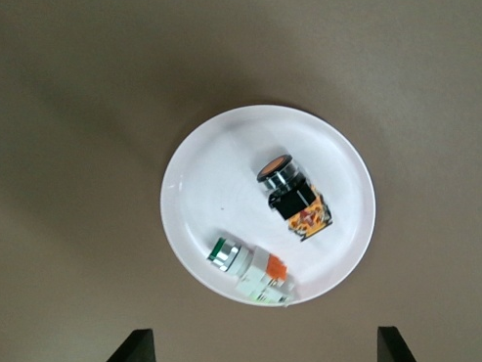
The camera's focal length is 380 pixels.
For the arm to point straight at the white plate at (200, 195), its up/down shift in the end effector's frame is 40 mm up.
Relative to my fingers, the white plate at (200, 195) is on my left.
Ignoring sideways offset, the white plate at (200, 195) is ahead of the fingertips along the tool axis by 178 mm.
